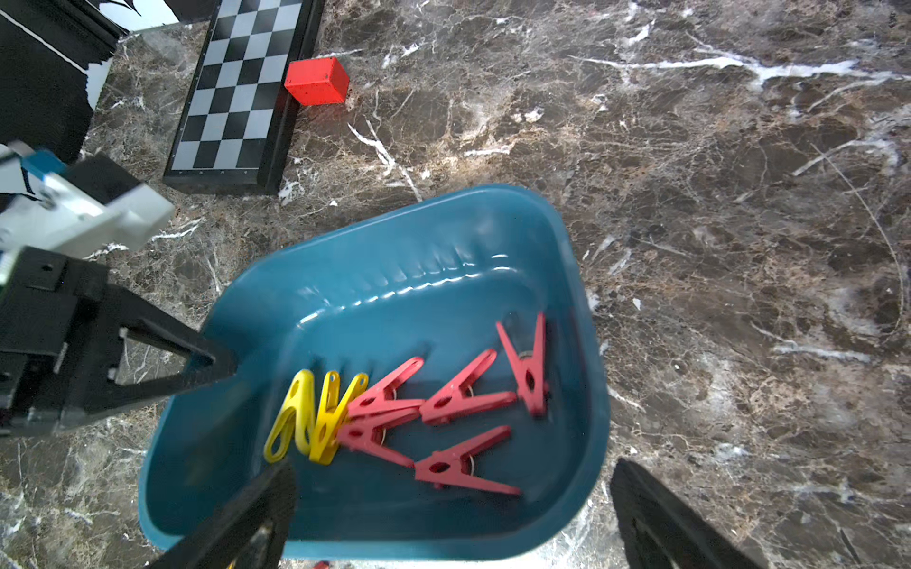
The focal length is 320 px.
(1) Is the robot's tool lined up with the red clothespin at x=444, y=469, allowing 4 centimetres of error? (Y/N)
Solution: N
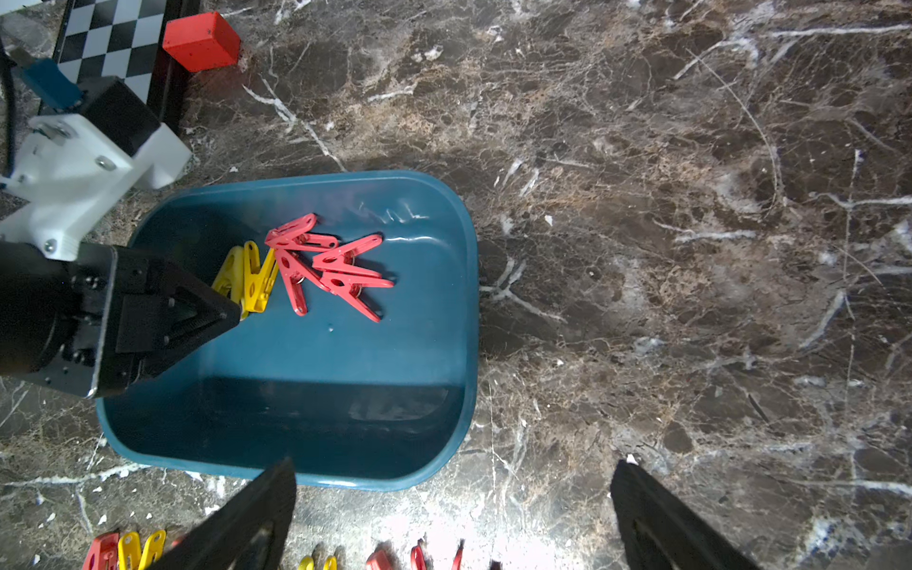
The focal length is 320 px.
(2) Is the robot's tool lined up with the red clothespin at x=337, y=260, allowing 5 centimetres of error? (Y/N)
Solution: N
